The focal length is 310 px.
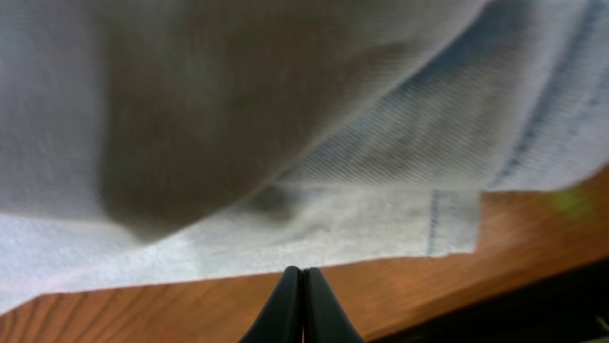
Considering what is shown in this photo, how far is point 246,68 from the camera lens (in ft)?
0.22

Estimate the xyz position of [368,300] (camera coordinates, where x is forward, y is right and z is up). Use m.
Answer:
(0.153, 0.033, -0.065)

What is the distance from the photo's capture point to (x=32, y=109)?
7.0 centimetres

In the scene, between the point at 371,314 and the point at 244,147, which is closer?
the point at 244,147

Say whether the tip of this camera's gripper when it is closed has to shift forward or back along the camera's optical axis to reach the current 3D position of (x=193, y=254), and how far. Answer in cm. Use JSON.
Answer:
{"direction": "forward", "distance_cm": 2.5}

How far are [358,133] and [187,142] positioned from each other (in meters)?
0.04

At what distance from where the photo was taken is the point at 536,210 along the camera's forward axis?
10.9cm

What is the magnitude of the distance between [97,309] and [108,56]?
137mm

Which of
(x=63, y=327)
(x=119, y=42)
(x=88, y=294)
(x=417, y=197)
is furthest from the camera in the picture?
(x=63, y=327)

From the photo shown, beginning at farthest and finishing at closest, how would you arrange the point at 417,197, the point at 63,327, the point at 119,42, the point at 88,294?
the point at 63,327 > the point at 88,294 > the point at 417,197 > the point at 119,42

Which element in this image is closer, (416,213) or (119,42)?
(119,42)

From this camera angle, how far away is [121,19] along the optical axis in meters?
0.06

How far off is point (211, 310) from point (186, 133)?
0.11 meters

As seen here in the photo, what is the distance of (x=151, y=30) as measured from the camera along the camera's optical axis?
6.2 cm

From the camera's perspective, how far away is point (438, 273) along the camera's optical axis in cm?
13.7

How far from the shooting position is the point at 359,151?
78 millimetres

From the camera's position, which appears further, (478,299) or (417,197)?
(478,299)

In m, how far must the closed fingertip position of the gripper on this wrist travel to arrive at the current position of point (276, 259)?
0.03

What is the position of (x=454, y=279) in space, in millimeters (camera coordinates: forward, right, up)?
(141, 70, -50)

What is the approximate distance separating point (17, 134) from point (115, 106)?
0.03 metres

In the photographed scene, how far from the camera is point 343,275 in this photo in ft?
0.45

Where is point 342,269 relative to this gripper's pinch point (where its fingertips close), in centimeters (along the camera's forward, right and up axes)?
(3.7, 1.7, -0.7)

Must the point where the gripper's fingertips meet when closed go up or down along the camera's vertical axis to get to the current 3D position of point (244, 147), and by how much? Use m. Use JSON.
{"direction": "up", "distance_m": 0.041}

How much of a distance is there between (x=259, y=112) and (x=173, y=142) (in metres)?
0.02

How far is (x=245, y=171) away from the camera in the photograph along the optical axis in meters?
0.08

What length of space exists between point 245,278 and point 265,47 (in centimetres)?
10.3

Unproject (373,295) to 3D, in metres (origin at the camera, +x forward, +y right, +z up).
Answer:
(0.150, 0.035, -0.061)
